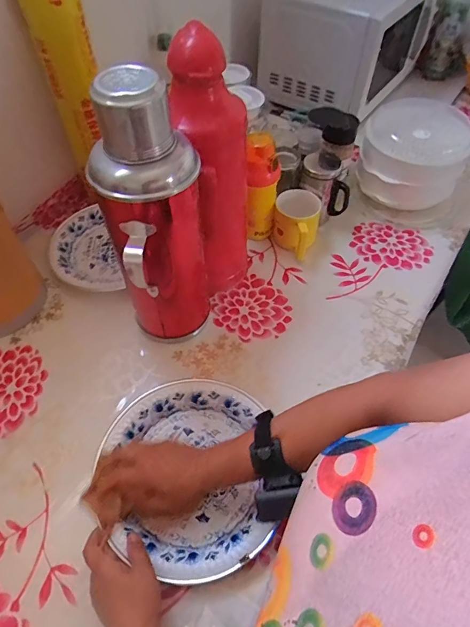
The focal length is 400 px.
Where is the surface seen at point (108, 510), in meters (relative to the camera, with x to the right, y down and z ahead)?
(-0.147, 0.229, 0.466)

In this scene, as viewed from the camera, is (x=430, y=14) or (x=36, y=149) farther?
(x=430, y=14)

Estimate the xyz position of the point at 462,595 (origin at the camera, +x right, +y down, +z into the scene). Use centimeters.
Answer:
(10.4, 12.8, 18.2)

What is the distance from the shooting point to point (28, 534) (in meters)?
0.497

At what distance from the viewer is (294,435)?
0.417 metres

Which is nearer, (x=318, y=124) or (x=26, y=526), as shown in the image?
(x=26, y=526)

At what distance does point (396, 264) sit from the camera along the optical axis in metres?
0.789

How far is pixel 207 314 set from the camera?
70.1cm

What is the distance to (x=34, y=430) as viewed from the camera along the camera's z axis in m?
0.581

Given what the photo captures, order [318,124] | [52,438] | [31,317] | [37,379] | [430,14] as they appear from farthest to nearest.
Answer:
[430,14]
[318,124]
[31,317]
[37,379]
[52,438]

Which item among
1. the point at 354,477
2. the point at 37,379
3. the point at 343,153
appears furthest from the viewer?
the point at 343,153

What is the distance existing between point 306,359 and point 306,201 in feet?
1.062

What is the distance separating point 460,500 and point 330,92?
1.017 meters

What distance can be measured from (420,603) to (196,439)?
1.333ft

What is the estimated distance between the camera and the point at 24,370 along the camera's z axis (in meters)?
0.640

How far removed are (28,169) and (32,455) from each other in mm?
520

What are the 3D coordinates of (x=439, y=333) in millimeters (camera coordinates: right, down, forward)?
(782, 76, 1532)

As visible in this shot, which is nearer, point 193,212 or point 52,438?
point 193,212

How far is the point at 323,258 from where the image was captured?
2.590ft

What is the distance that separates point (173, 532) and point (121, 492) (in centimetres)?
9.3

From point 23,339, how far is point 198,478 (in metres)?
0.407

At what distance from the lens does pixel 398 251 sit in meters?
0.806

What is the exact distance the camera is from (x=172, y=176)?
457 mm
